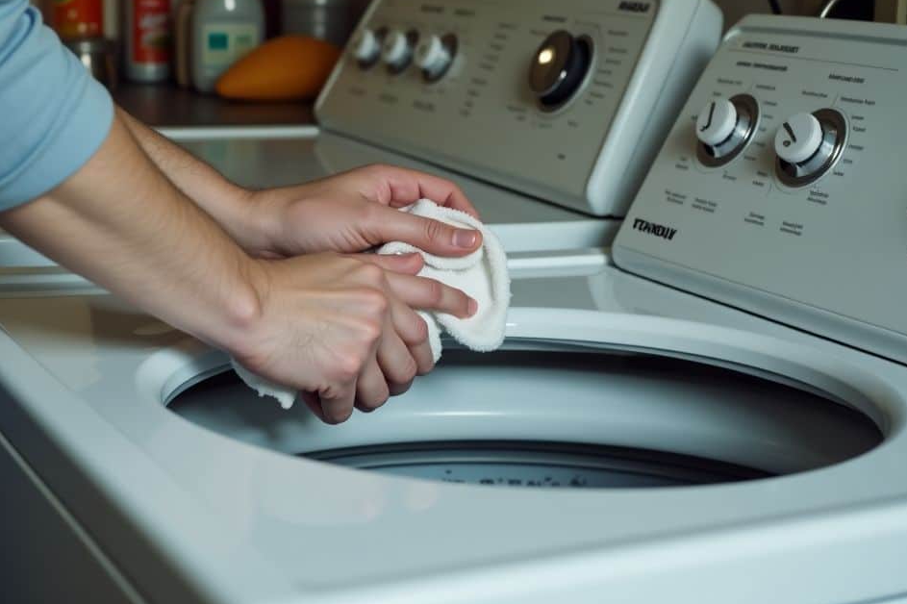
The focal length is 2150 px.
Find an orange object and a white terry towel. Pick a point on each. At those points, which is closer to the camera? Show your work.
Orange object: at (281, 70), depth ≈ 274.4 cm
White terry towel: at (451, 272), depth ≈ 172.1 cm
Comparison: 172.1 < 274.4
Answer: white terry towel
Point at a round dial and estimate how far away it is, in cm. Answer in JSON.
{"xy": [559, 67], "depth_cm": 207.7}
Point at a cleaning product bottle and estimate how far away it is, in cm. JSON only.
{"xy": [146, 4], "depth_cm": 298.1}
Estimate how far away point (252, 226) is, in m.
1.779
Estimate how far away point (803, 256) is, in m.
1.757
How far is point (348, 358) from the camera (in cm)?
160.4
